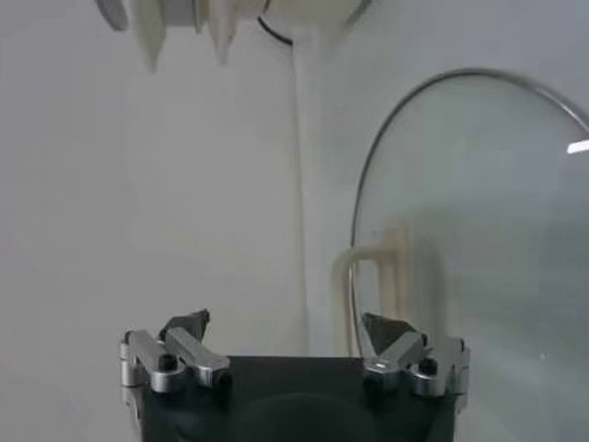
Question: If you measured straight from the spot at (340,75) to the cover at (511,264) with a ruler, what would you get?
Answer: 27.6 centimeters

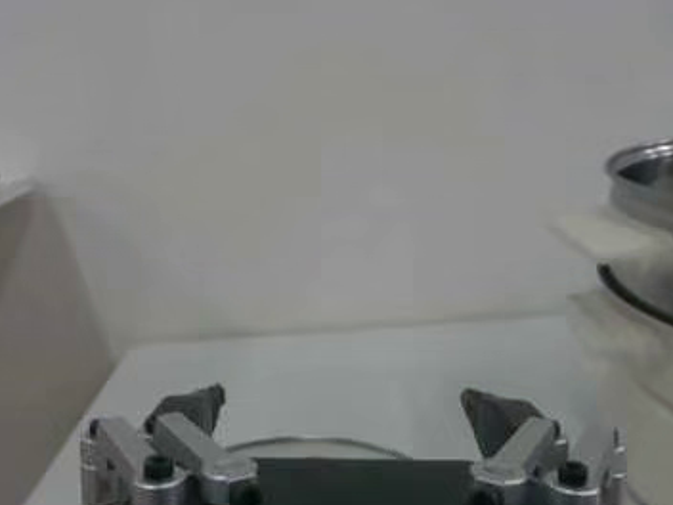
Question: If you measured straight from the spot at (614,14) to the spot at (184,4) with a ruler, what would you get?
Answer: 43.4 centimeters

